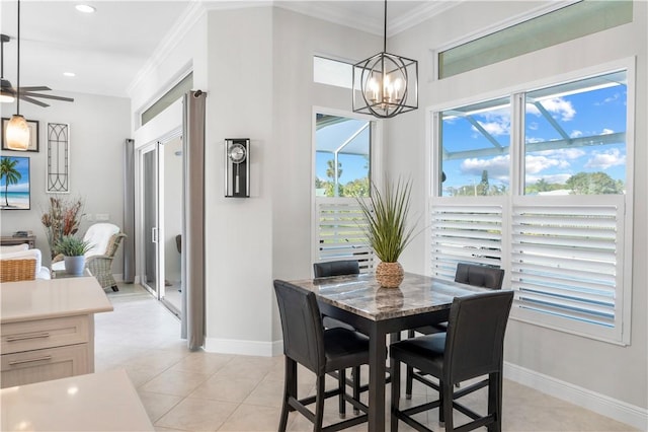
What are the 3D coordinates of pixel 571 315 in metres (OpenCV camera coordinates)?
(1.80, 0.72, 3.14)

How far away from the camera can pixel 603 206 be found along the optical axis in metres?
2.95

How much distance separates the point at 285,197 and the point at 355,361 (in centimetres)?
197

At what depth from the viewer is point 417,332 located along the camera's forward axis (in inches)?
142

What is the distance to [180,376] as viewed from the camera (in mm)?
3533

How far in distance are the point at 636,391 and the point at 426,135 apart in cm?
261

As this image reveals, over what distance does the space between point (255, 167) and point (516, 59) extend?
7.84ft

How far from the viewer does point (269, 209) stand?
398cm

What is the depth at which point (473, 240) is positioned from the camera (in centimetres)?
384

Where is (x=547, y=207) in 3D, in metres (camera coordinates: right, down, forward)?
(1.69, -0.07, 3.28)

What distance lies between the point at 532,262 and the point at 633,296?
2.32 ft

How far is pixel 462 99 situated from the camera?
3908 millimetres

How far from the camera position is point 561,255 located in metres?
3.20

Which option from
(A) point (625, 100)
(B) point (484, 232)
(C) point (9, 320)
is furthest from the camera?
(B) point (484, 232)

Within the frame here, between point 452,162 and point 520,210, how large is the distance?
0.90m

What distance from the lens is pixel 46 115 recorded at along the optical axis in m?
6.97

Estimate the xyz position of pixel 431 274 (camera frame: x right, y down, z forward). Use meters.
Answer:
(1.06, 0.57, 4.24)

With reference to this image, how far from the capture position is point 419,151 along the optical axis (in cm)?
433

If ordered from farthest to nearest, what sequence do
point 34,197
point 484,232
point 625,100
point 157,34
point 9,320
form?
1. point 34,197
2. point 157,34
3. point 484,232
4. point 625,100
5. point 9,320

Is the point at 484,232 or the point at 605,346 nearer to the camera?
the point at 605,346

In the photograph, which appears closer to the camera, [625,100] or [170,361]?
[625,100]

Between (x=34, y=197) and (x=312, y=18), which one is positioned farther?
(x=34, y=197)

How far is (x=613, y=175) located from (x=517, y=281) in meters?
1.04
